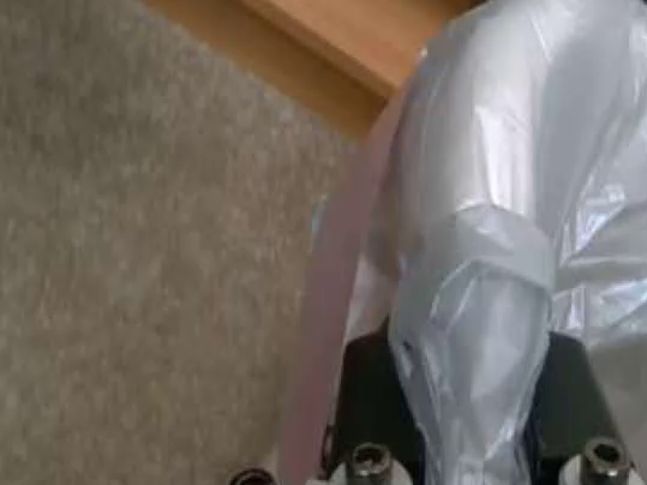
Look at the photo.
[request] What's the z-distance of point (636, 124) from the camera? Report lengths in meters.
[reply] 0.128 meters
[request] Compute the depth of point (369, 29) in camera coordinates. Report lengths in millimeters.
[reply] 443 millimeters
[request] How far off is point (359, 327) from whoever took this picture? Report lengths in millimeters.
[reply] 132 millimeters
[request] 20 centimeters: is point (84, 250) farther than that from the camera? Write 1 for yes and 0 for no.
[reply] 1
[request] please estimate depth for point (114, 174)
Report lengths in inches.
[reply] 15.9 inches
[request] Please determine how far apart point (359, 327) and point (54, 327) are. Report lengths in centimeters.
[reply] 28.3 centimeters
